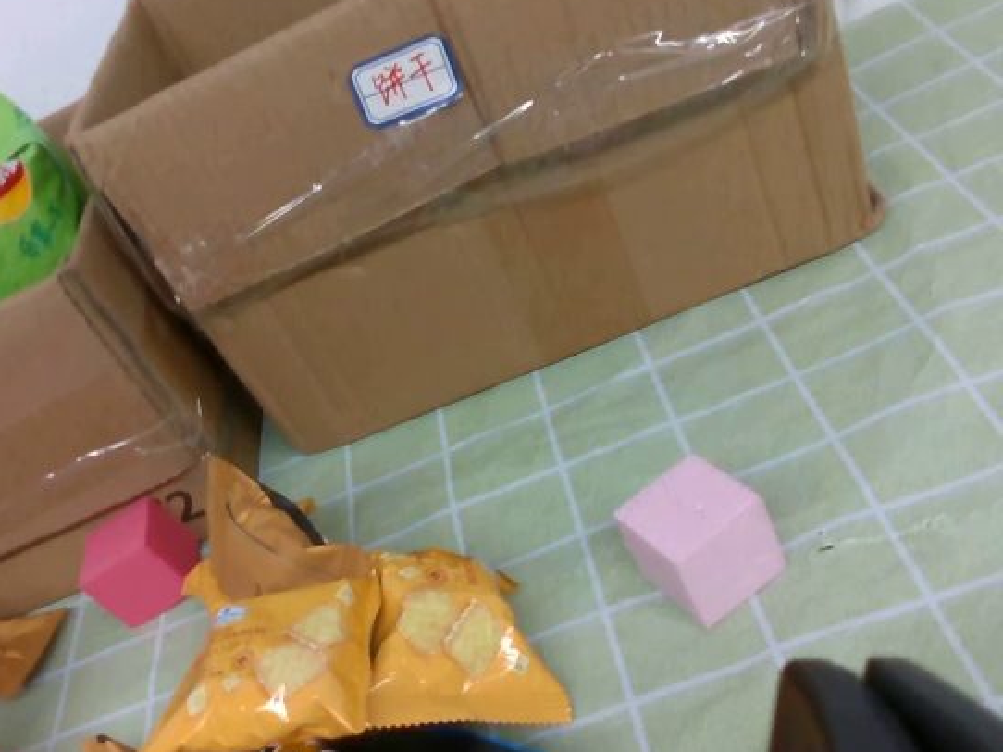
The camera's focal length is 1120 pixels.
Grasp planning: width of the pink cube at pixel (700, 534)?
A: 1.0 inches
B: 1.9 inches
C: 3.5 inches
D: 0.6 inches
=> B
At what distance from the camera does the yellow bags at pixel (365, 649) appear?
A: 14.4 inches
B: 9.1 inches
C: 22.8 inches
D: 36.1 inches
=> A
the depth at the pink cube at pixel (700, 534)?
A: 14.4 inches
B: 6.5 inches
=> A
